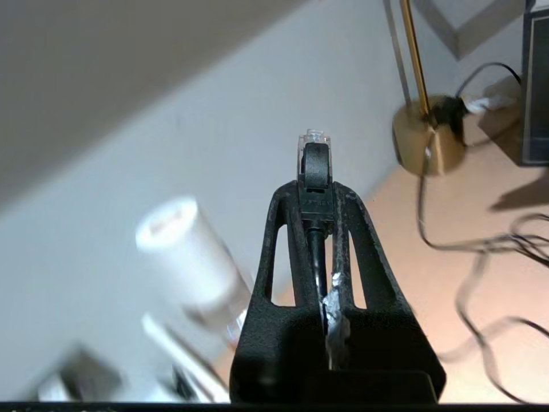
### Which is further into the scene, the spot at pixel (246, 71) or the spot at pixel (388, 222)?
spot at pixel (388, 222)

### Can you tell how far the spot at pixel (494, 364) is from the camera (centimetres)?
41.8

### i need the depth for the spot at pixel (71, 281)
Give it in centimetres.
40.0

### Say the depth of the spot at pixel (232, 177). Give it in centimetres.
48.5

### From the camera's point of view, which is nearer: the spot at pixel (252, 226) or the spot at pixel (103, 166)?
spot at pixel (103, 166)

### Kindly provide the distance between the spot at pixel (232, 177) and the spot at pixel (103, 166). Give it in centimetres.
15.7

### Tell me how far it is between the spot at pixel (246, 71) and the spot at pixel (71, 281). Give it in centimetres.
31.7

